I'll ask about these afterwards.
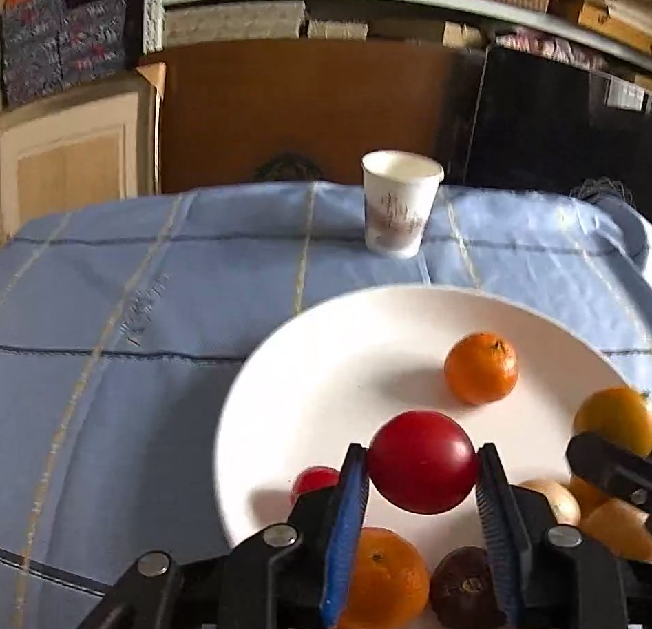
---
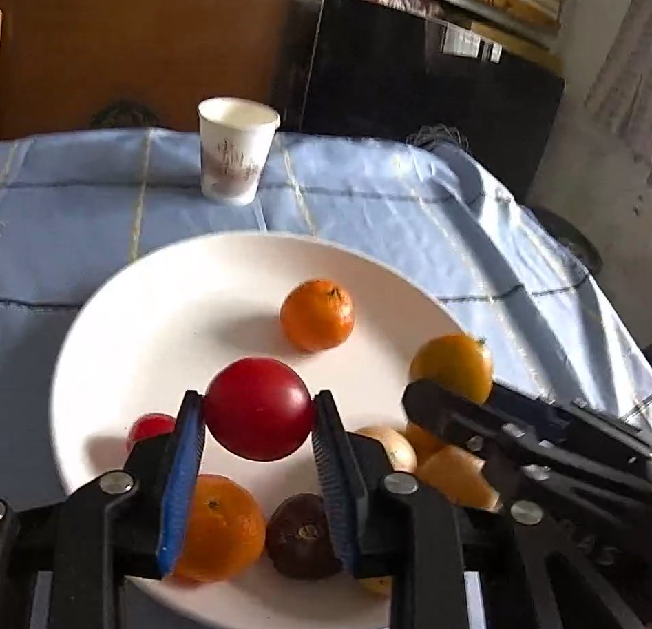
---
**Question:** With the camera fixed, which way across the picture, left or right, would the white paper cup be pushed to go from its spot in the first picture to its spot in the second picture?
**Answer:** Left

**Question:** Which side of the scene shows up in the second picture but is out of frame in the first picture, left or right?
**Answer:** Right

